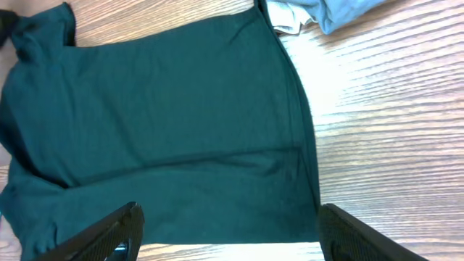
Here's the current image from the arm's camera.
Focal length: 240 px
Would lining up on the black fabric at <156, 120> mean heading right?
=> no
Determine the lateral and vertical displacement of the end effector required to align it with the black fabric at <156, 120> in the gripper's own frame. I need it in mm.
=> 115 left, then 68 down
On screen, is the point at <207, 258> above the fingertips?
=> no
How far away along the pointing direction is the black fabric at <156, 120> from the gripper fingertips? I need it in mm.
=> 266
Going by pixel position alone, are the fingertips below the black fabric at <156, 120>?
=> yes
